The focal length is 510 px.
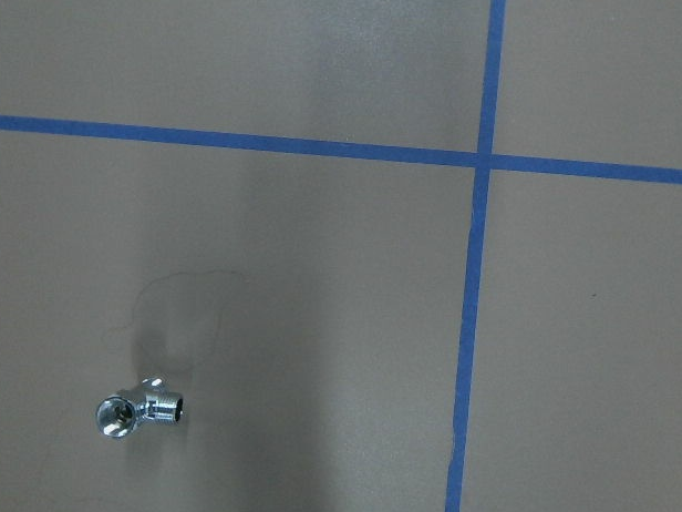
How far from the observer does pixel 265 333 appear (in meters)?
0.352

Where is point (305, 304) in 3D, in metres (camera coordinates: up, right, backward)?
(-0.033, -0.025, -0.352)

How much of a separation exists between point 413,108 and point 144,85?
0.613 ft

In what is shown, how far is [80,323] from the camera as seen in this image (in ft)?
1.161

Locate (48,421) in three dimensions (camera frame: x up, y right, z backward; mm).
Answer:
(-115, -204, -354)

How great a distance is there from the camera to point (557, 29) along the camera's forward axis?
0.349 meters

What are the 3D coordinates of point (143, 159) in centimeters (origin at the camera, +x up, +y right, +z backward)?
(6.7, -13.7, -35.3)

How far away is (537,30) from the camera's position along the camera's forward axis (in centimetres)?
34.9

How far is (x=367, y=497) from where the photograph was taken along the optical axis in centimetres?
35.1

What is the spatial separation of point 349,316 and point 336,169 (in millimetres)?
102

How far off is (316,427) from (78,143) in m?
0.257

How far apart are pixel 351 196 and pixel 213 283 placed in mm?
113

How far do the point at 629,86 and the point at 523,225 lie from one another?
0.119 meters

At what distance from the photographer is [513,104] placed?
35.0cm

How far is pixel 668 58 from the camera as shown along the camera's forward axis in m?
0.348

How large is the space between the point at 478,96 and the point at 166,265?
24.4cm

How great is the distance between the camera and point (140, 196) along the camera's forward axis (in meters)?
0.353

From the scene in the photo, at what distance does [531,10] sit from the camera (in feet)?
1.146
